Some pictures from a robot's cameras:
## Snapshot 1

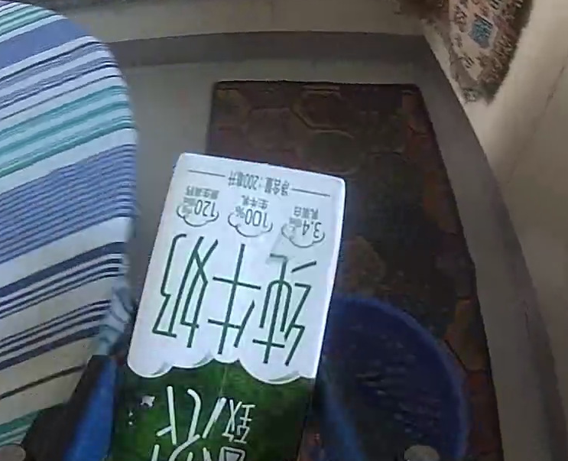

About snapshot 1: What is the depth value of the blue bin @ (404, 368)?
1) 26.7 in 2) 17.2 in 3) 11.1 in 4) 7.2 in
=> 2)
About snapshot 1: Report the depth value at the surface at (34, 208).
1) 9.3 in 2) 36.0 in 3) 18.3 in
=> 1)
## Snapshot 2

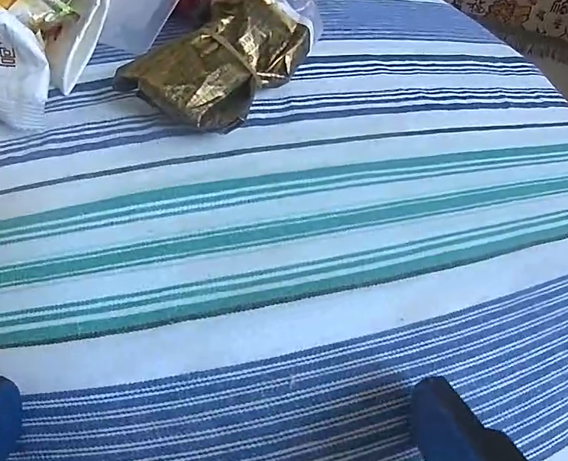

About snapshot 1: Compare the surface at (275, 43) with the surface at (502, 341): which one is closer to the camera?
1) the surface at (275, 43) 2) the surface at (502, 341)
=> 2)
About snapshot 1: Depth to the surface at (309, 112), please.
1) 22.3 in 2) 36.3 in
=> 2)
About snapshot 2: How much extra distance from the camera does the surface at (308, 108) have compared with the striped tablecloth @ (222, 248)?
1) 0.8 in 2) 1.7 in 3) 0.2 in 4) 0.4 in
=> 2)
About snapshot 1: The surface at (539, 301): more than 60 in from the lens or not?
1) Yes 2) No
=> 2)
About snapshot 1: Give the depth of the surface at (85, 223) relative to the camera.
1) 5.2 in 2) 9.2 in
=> 2)
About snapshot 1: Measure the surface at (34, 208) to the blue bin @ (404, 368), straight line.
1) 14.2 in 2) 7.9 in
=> 1)
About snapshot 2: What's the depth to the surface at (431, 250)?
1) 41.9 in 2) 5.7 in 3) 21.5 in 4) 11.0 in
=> 2)
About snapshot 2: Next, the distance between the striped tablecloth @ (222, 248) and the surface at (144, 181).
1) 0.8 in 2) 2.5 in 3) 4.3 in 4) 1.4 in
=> 4)
